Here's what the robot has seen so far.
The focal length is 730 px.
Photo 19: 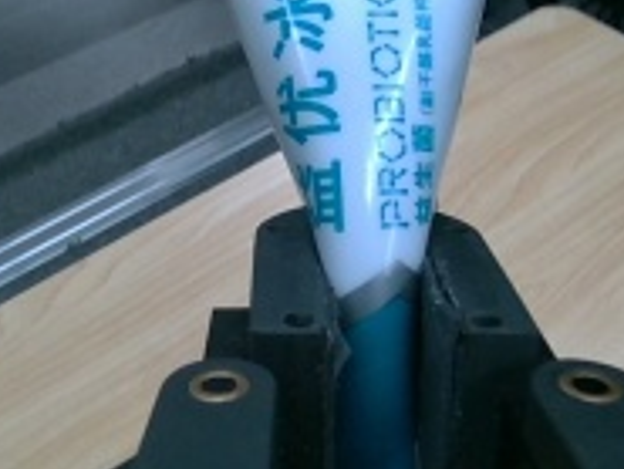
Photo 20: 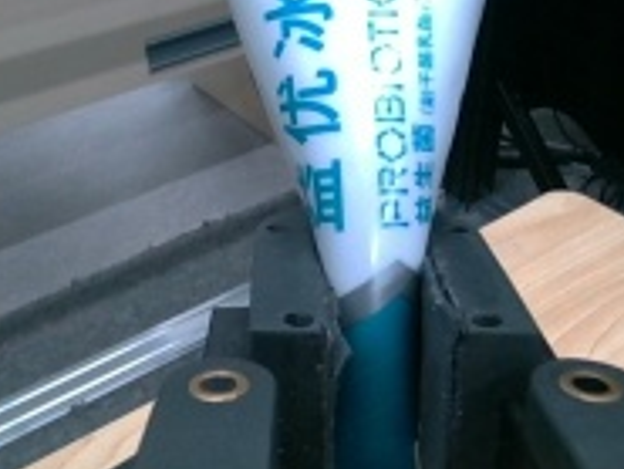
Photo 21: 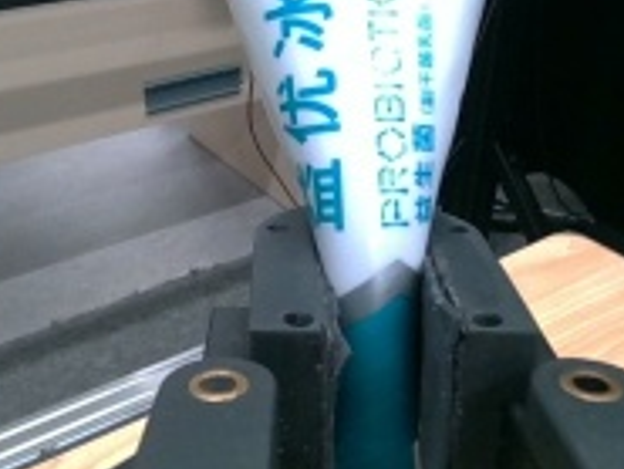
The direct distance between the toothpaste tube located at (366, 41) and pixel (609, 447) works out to 4.8 cm.
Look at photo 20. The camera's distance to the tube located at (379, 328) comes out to 9.1 cm.
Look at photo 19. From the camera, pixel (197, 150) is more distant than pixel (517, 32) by 77.8 cm.
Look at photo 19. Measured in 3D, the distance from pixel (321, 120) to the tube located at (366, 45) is 1.0 cm.
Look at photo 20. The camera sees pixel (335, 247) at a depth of 9.0 cm.
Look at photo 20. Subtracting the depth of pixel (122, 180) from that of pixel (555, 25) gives -28.0 cm.
